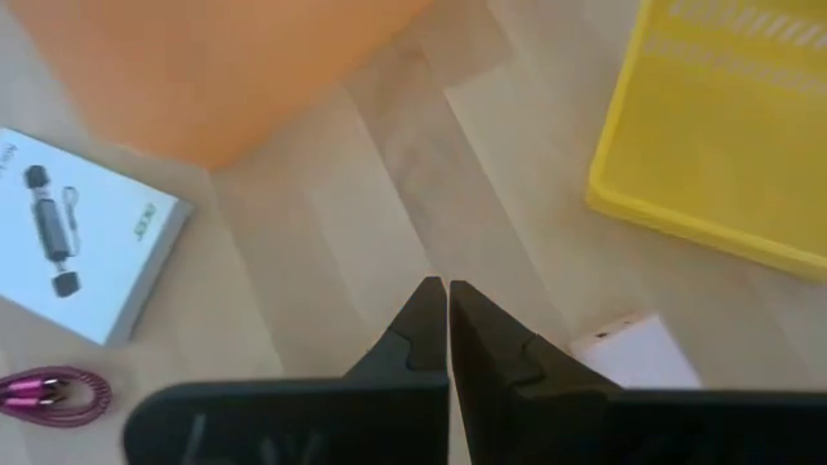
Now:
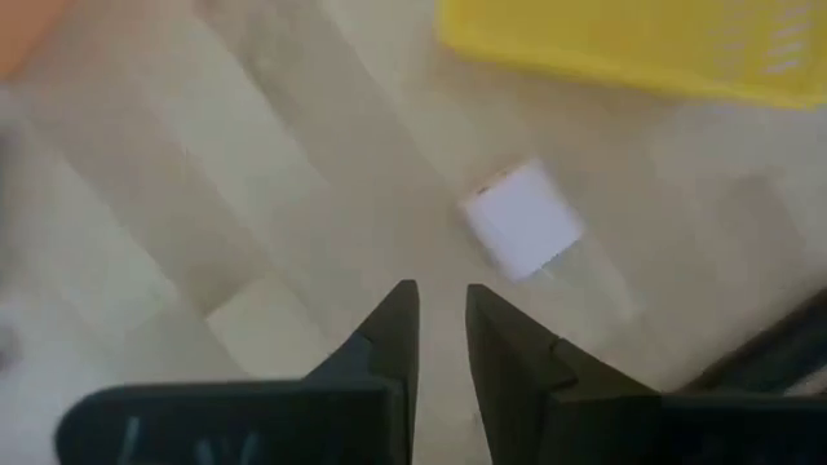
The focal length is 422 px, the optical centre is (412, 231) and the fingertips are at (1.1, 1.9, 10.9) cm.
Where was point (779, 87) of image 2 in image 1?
out of view
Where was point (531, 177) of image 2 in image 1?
[654, 327]
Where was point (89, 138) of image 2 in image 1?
[257, 224]
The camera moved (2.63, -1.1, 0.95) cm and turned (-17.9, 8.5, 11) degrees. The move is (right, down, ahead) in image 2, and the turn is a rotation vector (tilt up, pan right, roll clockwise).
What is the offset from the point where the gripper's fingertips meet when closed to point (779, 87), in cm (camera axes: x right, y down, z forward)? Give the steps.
Match in image 1: out of view, so can't triangulate
Estimated depth ≈ 17.3 cm
Right of the camera ≈ 15.3 cm
Down from the camera ≈ -6.0 cm
From the fingertips = (right, down, depth) - fingertips = (15.3, -6.0, 17.3) - (1.1, 1.9, 10.9) = (14.2, -7.9, 6.4) cm
If I closed now, would that point be between the fingertips? no
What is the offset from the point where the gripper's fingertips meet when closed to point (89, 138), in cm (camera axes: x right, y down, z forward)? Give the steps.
Match in image 1: (257, 224)
Lens distortion: small
Corrected for the turn = (257, 224) rotated by (17.9, -8.5, -11) degrees = (160, 123)
Disparity in x = 160 - 89 = 71 px
Pixels from centre = 160 - 412 = -252 px
Depth = (focal length · move right - pixels from centre · move ahead) / disparity = (422 · 2.63 - (-252) · 0.95) / 71 = (1109.86 - (-239.4)) / 71 = 1349.26 / 71 = 19.0 cm
Right of the camera ≈ -14.7 cm
Down from the camera ≈ -4.2 cm
From the fingertips = (right, down, depth) - fingertips = (-14.7, -4.2, 19.0) - (1.1, 1.9, 10.9) = (-15.8, -6.1, 8.1) cm
If I closed now, would that point be between the fingertips? no
